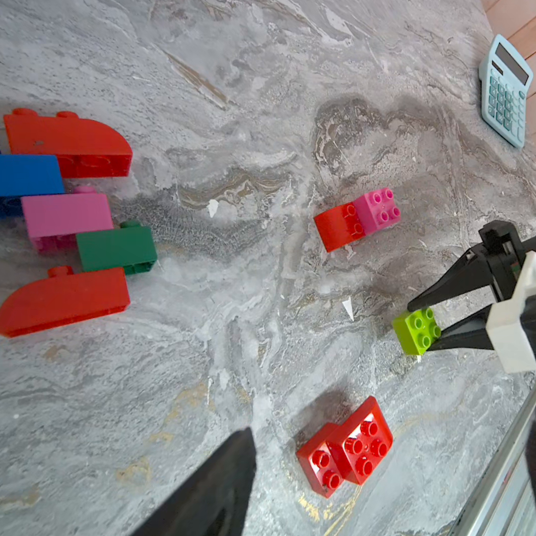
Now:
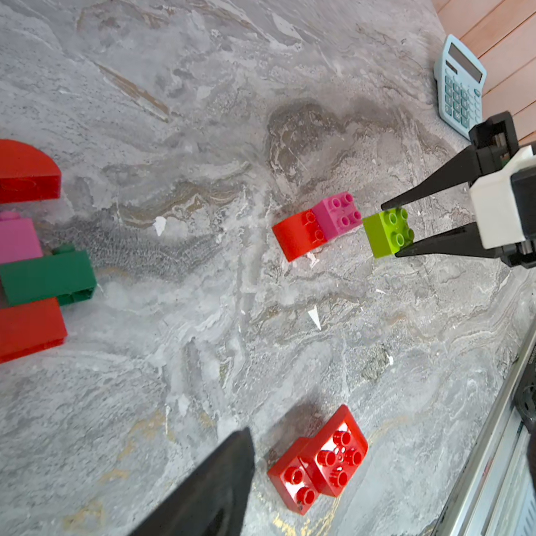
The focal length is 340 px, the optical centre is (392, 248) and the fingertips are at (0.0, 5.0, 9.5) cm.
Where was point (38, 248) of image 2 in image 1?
[110, 220]
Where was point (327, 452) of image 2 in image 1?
[354, 440]
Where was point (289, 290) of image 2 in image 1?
[326, 279]
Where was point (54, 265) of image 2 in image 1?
[122, 238]
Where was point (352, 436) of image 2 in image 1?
[378, 427]
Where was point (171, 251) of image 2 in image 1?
[221, 232]
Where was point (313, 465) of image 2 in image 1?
[340, 451]
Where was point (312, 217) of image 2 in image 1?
[352, 210]
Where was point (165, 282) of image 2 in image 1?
[215, 262]
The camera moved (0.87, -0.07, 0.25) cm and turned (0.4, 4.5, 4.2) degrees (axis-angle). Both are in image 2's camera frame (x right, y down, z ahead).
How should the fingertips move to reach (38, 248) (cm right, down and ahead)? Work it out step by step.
Same point in image 1: (110, 220)
Lens distortion: small
With the camera's turn undone = (110, 220) rotated by (-0.4, -4.5, -4.2) degrees = (60, 244)
Parallax in x = 60 - 38 = 22 px
Pixels from centre = 60 - 392 = -332 px
Depth = (focal length * move right - pixels from centre * move ahead) / parallax = (340 * 0.87 - (-332) * 0.25) / 22 = (295.8 - (-83)) / 22 = 378.8 / 22 = 17.2 cm
Right of the camera = (x - centre x) * depth / focal length = (38 - 392) * 17.2 / 340 = -17.9 cm
Down from the camera = (y - centre y) * depth / focal length = (248 - 248) * 17.2 / 340 = 0.0 cm
From the fingertips = (right, down, depth) - fingertips = (-17.9, 0.0, 17.2) - (0.0, 5.0, 9.5) = (-17.9, -5.0, 7.7) cm
Between the fingers? no
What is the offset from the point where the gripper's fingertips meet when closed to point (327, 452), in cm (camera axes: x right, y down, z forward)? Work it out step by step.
Same point in image 1: (354, 440)
Lens distortion: small
With the camera's turn undone = (354, 440) rotated by (-0.4, -4.5, -4.2) degrees = (341, 448)
Parallax in x = 341 - 327 = 14 px
Pixels from centre = 341 - 392 = -51 px
Depth = (focal length * move right - pixels from centre * move ahead) / parallax = (340 * 0.87 - (-51) * 0.25) / 14 = (295.8 - (-12.75)) / 14 = 308.55 / 14 = 22.0 cm
Right of the camera: about -4.2 cm
Down from the camera: about 12.3 cm
From the fingertips = (right, down, depth) - fingertips = (-4.2, 12.3, 22.0) - (0.0, 5.0, 9.5) = (-4.2, 7.3, 12.5) cm
Between the fingers? no
